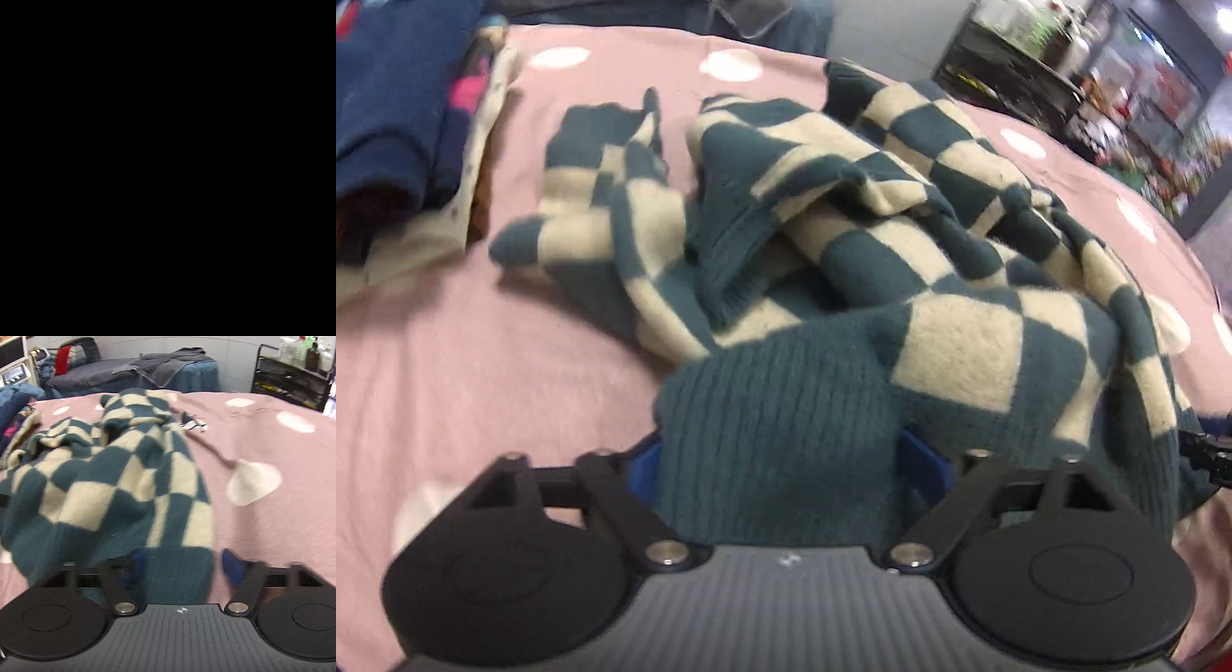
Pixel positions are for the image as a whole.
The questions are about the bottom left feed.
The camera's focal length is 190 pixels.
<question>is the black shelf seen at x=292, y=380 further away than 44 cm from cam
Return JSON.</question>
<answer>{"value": true}</answer>
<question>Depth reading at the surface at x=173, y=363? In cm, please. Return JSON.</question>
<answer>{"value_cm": 77.7}</answer>
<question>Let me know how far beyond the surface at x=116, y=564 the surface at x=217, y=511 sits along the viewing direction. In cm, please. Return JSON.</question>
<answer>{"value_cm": 8.2}</answer>
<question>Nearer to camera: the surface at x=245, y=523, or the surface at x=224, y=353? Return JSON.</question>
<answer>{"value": "surface at x=245, y=523"}</answer>
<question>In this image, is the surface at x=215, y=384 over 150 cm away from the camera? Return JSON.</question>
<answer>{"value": false}</answer>
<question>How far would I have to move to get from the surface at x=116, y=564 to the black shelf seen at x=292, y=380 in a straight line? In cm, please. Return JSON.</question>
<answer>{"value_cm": 90.9}</answer>
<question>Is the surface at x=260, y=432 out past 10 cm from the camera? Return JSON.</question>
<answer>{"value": true}</answer>
